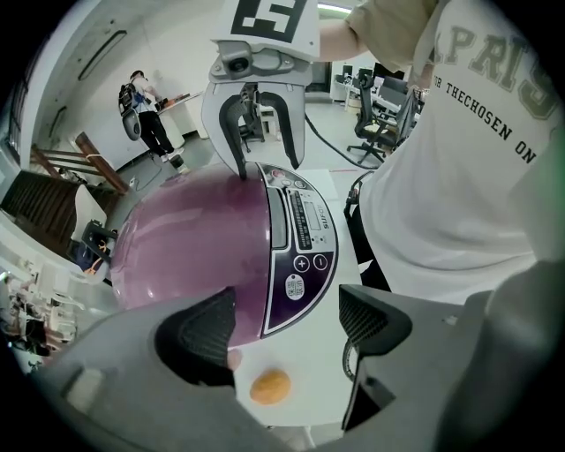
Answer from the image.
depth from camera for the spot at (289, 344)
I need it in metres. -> Roughly 0.236 m.
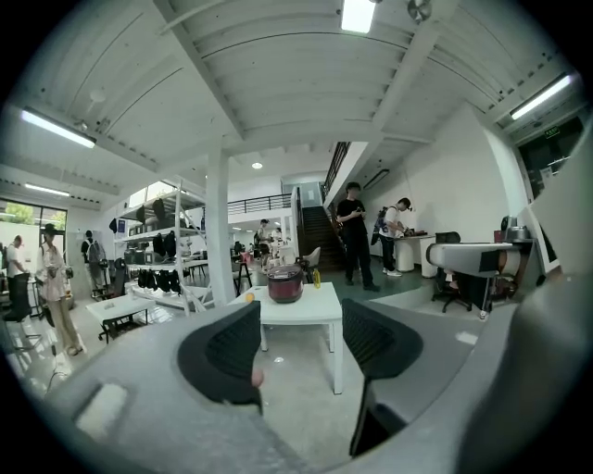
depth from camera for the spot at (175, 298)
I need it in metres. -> Roughly 1.289 m.
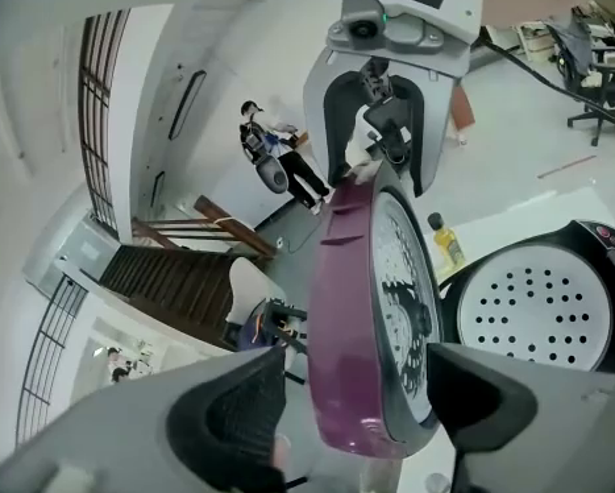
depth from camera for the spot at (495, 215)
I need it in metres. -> Roughly 0.425 m.
